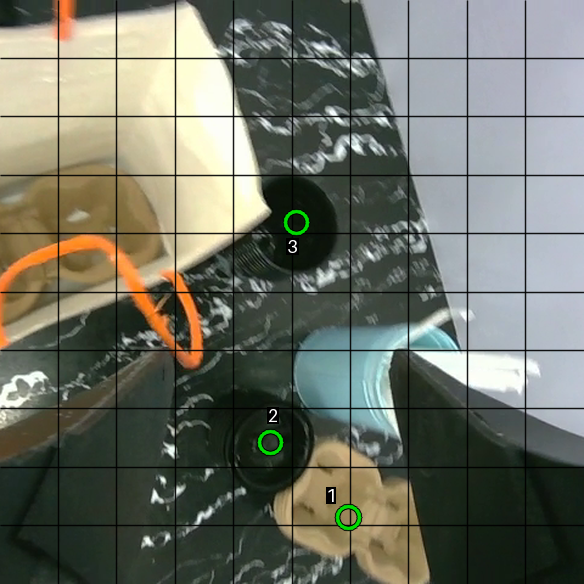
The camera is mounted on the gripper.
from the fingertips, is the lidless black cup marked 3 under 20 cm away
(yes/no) No
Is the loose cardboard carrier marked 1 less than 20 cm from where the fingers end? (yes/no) No
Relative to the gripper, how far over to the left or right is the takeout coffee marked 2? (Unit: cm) Left: 1.3 cm
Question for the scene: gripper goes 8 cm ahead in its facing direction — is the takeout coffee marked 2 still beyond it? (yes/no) Yes
